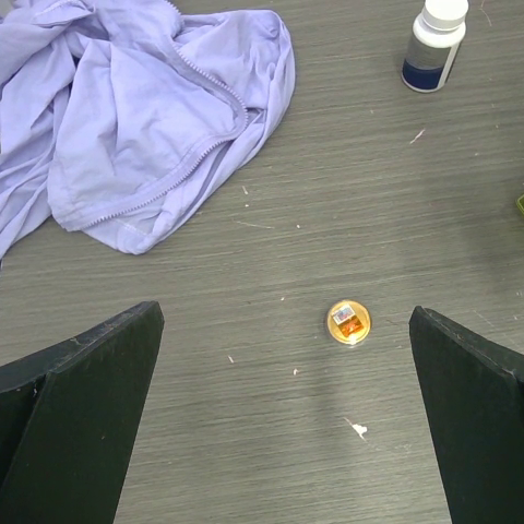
Along the gripper's axis, how far is the white-capped bottle at (439, 26) ahead of the jaws? -> 333 mm.
Lateral offset direction of the small gold bottle cap at (347, 317) relative to the TCP: left or right? -> Right.
Does the end effector need a leftward or rightward shift to align with the white-capped bottle at (439, 26)? -> Right.
How far ahead of your fingertips is the small gold bottle cap at (347, 317), counting only the way the gripper faces? -> 113 mm.
